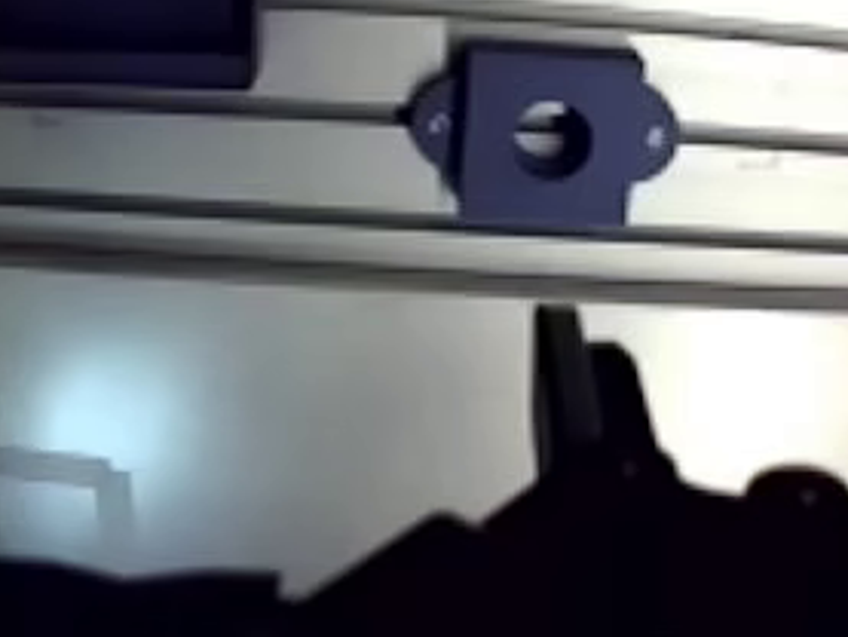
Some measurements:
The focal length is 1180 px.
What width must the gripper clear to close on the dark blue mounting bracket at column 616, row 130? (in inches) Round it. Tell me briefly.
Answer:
I'd put it at 3 inches.
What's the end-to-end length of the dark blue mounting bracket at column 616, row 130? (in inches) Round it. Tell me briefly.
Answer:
Roughly 5 inches at its longest.
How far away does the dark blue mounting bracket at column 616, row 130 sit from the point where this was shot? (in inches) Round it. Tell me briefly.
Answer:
Somewhere near 20 inches.
